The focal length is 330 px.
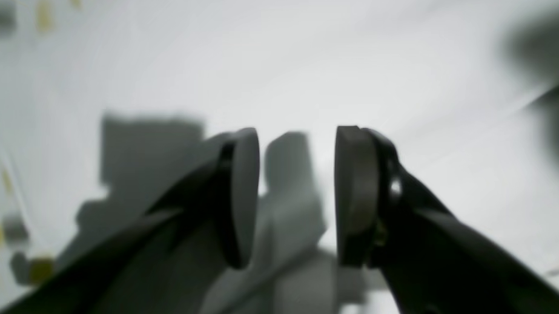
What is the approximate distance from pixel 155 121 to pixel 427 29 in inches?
5.59

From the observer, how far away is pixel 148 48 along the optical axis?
168 mm

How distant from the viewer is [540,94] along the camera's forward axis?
0.159m

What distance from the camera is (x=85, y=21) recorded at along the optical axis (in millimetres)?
171

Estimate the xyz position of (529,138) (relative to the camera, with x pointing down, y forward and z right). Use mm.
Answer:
(-10, 157, 127)

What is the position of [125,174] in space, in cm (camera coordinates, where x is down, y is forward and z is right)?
(0.9, 16.5, -7.4)

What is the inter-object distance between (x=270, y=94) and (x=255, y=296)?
3.90 inches

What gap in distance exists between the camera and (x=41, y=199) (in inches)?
6.51

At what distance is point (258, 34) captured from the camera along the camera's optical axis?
6.57 inches

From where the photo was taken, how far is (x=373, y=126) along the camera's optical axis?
16.0 cm

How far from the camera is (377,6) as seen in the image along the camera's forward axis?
0.165 meters

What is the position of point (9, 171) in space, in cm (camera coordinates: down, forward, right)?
(0.7, 16.7, -12.9)

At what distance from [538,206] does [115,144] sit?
0.212 meters

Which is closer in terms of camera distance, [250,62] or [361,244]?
[361,244]

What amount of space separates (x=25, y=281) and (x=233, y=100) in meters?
0.133

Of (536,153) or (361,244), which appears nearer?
(361,244)

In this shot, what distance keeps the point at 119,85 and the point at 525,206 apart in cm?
21.0

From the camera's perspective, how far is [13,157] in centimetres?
16.7

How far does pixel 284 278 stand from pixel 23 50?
16.8cm

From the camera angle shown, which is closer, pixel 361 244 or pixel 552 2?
pixel 361 244
